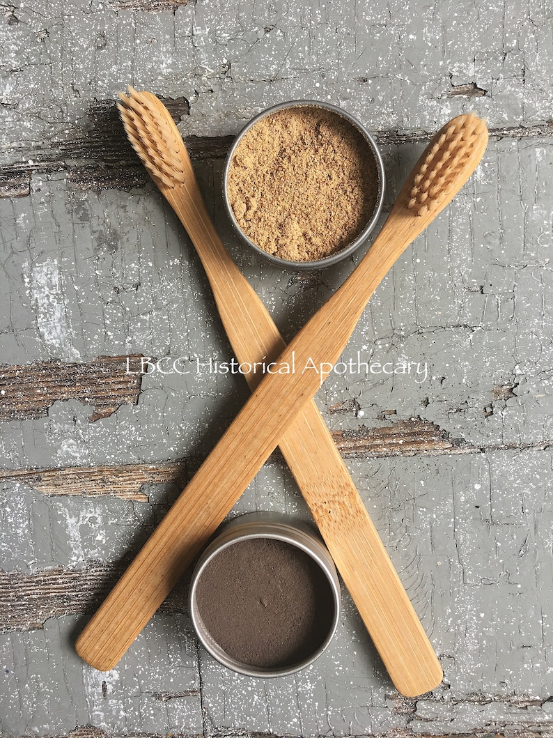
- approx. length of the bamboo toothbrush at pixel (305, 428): 18.9 centimeters
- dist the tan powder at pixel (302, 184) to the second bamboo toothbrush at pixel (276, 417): 6.3 centimeters
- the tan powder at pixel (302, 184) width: 4.1 centimeters
